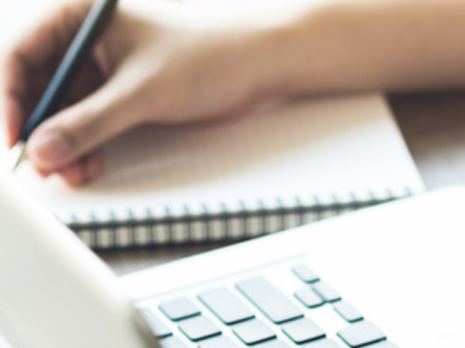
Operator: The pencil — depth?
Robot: 0.860m
